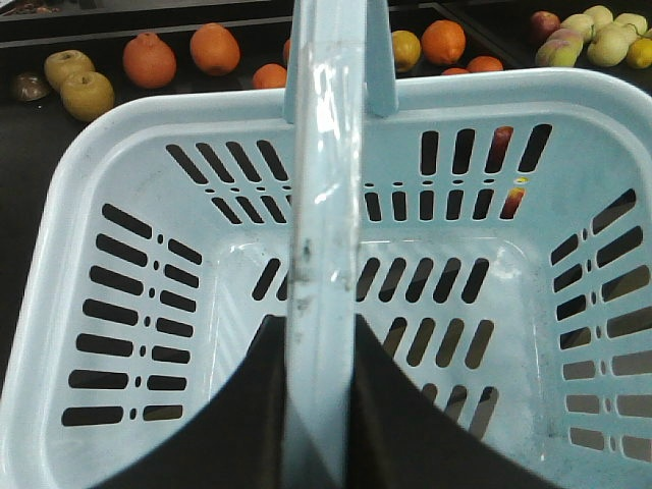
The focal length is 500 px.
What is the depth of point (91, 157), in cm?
24.3
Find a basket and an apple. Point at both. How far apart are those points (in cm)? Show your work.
Basket: at (501, 284), depth ≈ 31.3 cm
Apple: at (87, 91), depth ≈ 82.0 cm
Offset in the image plane ≈ 54.5 cm
Depth offset = 82.0 − 31.3 = 50.7 cm
Straight-line distance = √(offset in the image plane² + depth offset²) = √(54.5² + 50.7²) = 74.4 cm
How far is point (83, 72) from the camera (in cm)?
85.6
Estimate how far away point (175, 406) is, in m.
0.30
